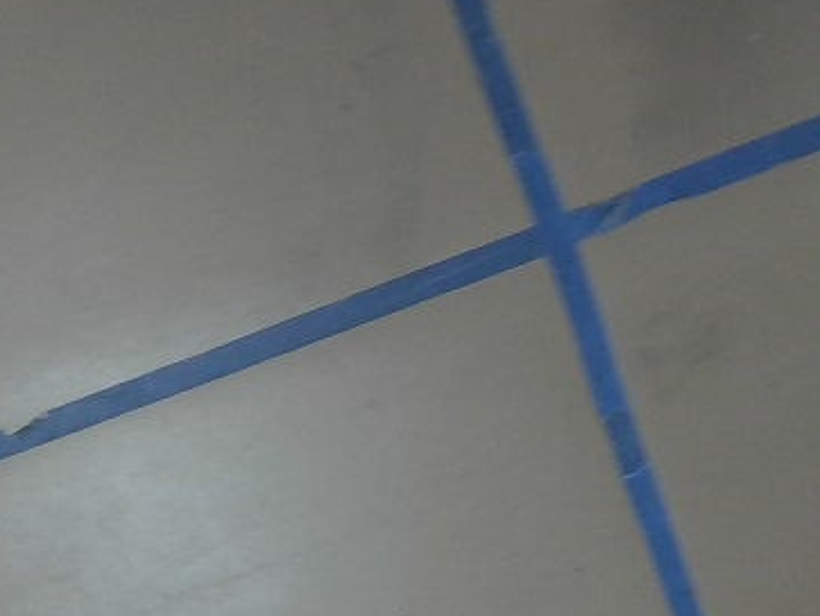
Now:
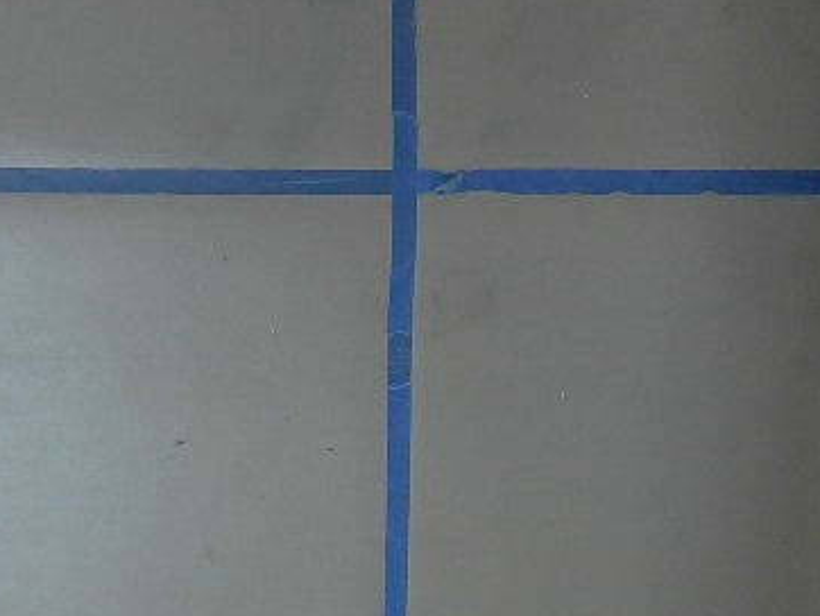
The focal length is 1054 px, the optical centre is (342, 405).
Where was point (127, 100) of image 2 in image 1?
[189, 270]
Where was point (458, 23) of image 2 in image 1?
[556, 13]
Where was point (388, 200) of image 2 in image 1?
[544, 263]
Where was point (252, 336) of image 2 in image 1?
[436, 478]
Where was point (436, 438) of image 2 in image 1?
[700, 514]
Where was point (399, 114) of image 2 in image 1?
[520, 155]
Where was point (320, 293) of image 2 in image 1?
[499, 401]
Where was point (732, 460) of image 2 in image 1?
out of view
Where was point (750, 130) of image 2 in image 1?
out of view
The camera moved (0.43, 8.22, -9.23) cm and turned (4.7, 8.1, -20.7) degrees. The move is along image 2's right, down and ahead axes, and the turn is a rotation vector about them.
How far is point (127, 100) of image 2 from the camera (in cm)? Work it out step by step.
Same point in image 1: (189, 270)
Lens distortion: small
Corrected for the turn = (189, 270) rotated by (-4.7, -8.1, 20.7) degrees = (82, 280)
Shift in y = 280 - 100 = 180 px
Pixels from centre = 280 - 405 = -125 px
Depth = (focal length * move down - pixels from centre * move ahead) / shift = (1054 * 8.22 - (-125) * (-9.23)) / 180 = (8663.88 - 1153.75) / 180 = 7510.13 / 180 = 41.7 cm
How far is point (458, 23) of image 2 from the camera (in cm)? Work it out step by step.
Same point in image 1: (556, 13)
Lens distortion: small
Corrected for the turn = (556, 13) rotated by (-4.7, -8.1, 20.7) degrees = (507, 185)
Shift in y = 185 - 23 = 162 px
Pixels from centre = 185 - 405 = -220 px
Depth = (focal length * move down - pixels from centre * move ahead) / shift = (1054 * 8.22 - (-220) * (-9.23)) / 162 = (8663.88 - 2030.6) / 162 = 6633.28 / 162 = 40.9 cm
